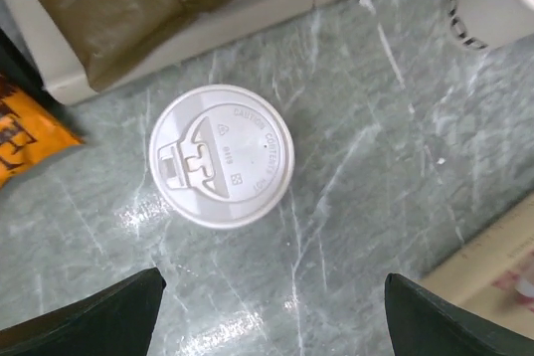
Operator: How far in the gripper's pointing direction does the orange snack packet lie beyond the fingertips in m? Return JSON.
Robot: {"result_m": 0.159}
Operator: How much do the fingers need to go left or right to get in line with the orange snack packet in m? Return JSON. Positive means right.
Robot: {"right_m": -0.201}
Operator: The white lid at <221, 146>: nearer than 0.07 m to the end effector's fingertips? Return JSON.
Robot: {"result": false}
